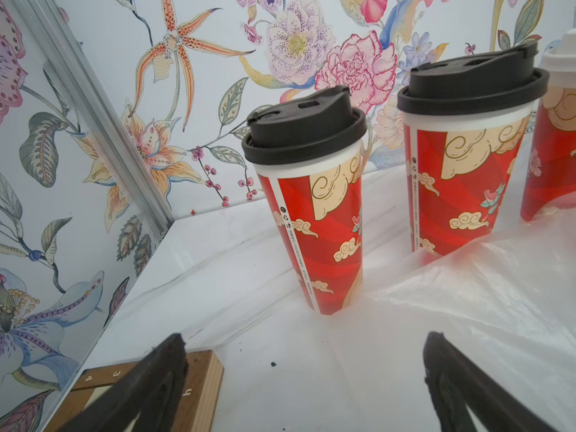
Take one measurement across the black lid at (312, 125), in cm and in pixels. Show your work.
Physical size ≈ 8.5 cm
Edge pixels: (242, 149), (360, 110)
Size in pixels = √((360 - 242)² + (149 - 110)²) = 124 px
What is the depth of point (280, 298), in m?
0.267
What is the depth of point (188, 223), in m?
0.467
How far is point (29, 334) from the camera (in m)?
0.286
